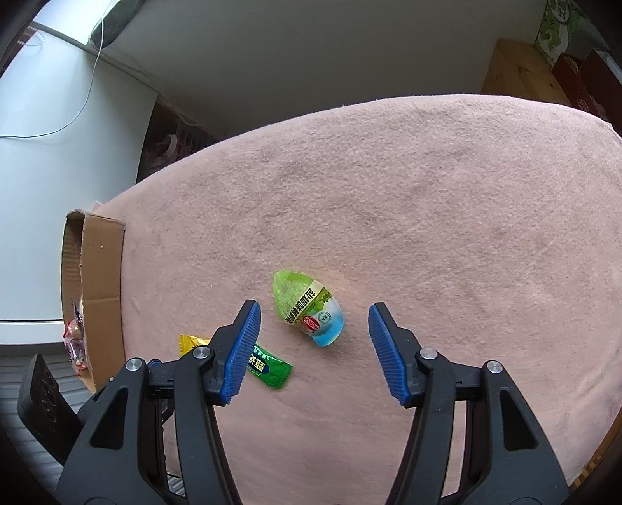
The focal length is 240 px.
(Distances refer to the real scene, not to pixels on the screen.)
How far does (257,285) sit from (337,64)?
2.023 feet

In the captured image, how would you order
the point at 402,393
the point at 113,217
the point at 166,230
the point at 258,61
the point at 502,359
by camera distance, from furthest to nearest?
the point at 258,61 > the point at 113,217 > the point at 166,230 > the point at 502,359 > the point at 402,393

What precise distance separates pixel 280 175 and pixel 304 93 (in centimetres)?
61.4

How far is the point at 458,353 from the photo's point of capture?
0.372 feet

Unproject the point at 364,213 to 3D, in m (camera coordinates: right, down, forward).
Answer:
(0.031, -0.019, 0.141)

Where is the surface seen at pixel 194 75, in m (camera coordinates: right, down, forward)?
(-0.318, -0.462, 0.470)

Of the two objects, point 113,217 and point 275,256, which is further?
point 113,217

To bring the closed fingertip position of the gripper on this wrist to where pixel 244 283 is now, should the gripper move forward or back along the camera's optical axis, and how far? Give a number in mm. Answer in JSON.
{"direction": "forward", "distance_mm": 36}

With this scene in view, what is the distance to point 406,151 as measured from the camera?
134 millimetres

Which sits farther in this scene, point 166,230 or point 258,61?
point 258,61

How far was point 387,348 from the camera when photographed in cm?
8.5

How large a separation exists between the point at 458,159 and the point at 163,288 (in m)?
0.264

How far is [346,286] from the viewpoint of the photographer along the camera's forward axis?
0.141m

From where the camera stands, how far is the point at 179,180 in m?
0.202

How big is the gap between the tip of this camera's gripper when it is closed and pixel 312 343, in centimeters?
3.1

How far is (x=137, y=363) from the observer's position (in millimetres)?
62

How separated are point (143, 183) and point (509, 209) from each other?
34.9 centimetres

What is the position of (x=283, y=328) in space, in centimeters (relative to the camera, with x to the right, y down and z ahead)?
(-1.9, 5.5, 15.3)

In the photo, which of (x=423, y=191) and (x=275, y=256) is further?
(x=275, y=256)

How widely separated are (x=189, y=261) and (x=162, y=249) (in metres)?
0.045

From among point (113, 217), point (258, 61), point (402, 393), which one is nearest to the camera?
point (402, 393)

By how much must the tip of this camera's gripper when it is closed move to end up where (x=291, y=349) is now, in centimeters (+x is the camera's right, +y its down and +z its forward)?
(-1.5, 3.2, 2.1)

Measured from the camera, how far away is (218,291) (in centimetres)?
17.4

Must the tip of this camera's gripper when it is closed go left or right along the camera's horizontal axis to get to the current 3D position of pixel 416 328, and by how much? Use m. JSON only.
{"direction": "right", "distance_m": 0.059}

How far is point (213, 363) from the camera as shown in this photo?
0.072 meters

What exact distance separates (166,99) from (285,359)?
2.539ft

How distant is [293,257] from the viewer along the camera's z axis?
0.154 m
